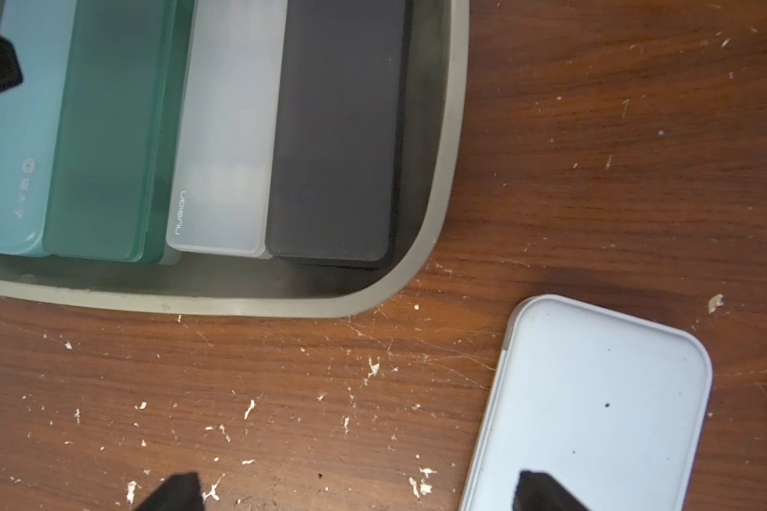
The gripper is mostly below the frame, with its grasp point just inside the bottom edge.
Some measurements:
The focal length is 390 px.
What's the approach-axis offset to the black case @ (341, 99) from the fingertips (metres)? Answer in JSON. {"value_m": 0.174}
